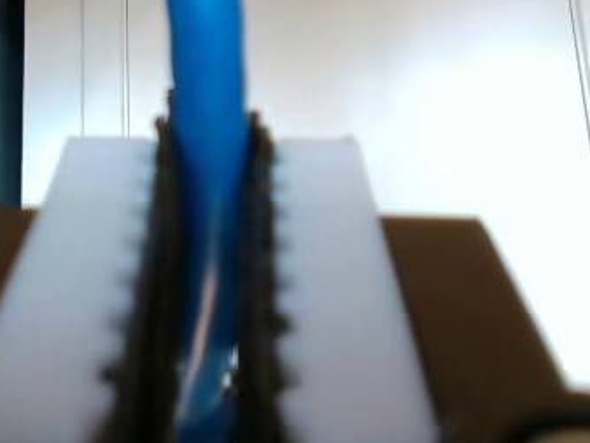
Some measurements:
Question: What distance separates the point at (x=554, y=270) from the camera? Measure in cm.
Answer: Around 159.8 cm

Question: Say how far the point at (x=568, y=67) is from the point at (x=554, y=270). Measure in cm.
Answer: Around 32.0 cm

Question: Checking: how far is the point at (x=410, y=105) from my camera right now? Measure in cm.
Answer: Around 165.6 cm

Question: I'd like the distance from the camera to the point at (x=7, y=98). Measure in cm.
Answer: Around 159.1 cm

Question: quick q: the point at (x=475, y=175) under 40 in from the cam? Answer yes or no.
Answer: No

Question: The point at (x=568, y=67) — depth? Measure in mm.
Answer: Around 1667 mm

